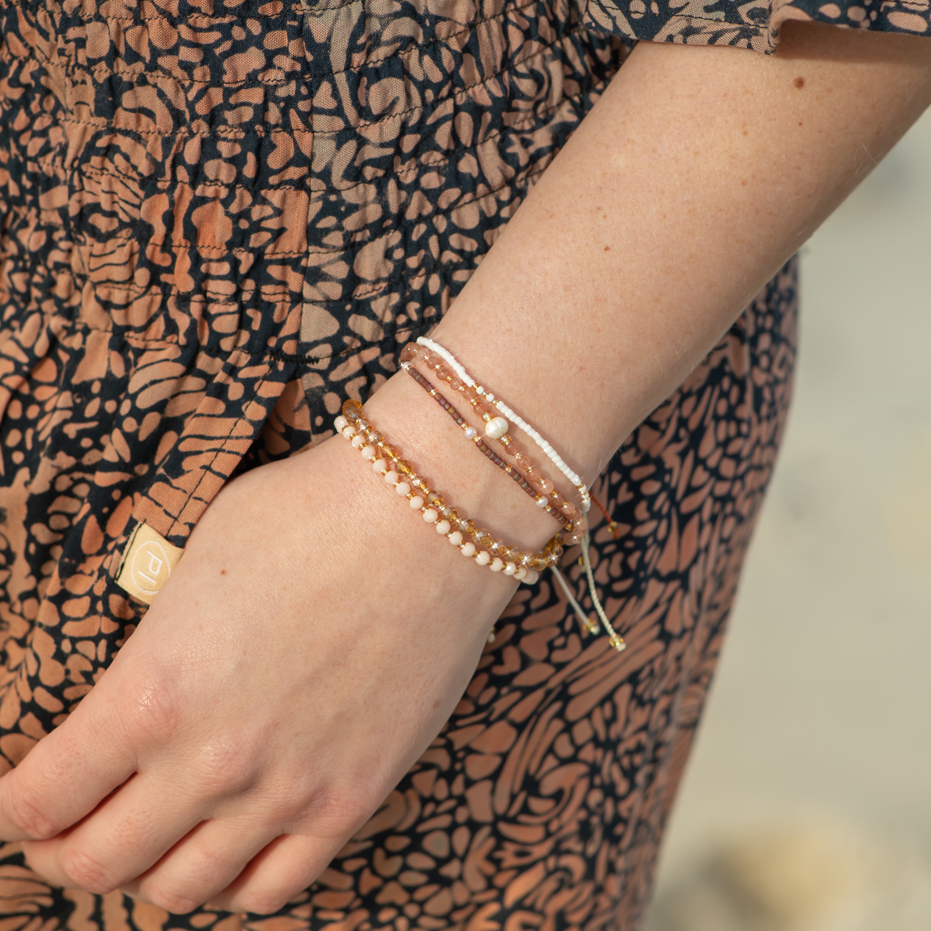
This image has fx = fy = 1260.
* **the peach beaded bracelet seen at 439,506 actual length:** 6.1cm.
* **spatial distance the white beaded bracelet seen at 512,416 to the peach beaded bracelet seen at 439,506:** 2.7cm.
